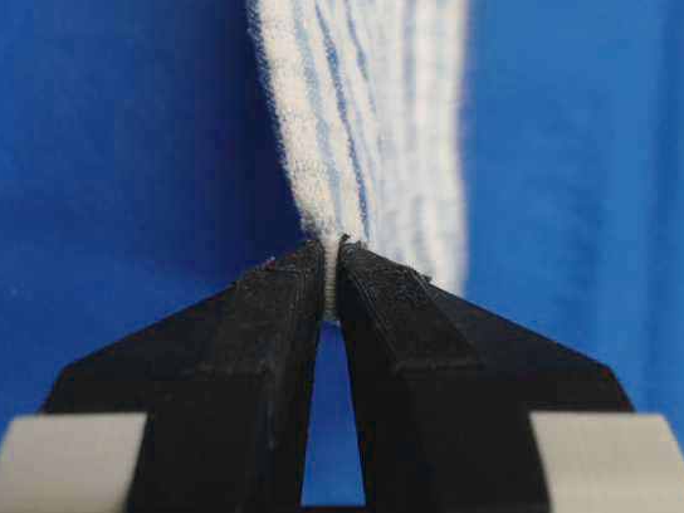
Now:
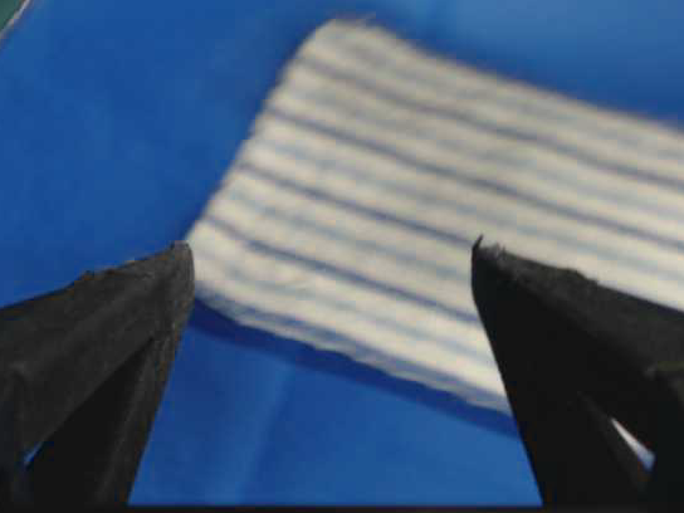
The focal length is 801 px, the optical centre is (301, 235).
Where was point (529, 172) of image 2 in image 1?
out of view
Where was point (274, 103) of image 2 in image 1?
out of view
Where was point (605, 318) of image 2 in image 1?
on the gripper
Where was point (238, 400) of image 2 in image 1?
out of view
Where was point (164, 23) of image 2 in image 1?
out of view
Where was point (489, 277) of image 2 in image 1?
on the gripper
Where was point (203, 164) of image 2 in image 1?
out of view
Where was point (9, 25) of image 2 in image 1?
out of view
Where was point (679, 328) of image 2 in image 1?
on the gripper
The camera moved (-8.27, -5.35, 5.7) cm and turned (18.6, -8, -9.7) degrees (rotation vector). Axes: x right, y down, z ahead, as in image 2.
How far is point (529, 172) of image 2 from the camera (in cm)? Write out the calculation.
In image 1: out of view, so can't triangulate
Depth by eye ≈ 31.4 cm
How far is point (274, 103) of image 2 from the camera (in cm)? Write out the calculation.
In image 1: out of view, so can't triangulate
Depth by eye ≈ 32.8 cm
